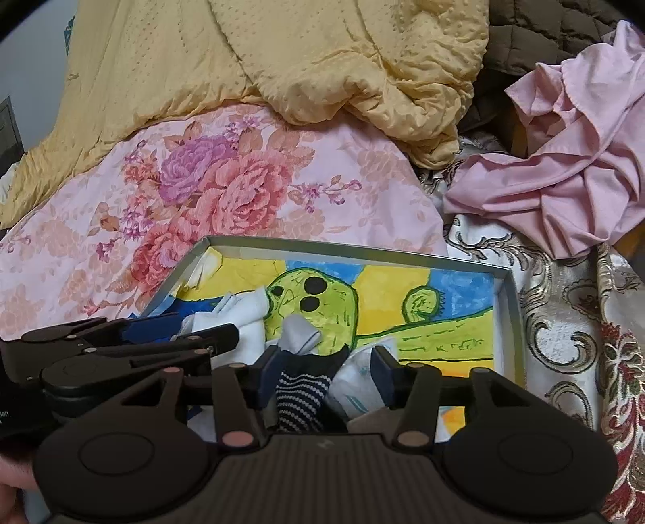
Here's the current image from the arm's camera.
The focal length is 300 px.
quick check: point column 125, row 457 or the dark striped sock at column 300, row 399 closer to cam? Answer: point column 125, row 457
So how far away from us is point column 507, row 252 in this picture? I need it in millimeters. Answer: approximately 280 mm
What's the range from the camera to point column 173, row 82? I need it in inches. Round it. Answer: approximately 17 in
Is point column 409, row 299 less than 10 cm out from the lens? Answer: no
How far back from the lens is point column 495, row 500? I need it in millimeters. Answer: approximately 34 mm
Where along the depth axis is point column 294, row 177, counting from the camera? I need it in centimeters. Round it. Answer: approximately 42 cm
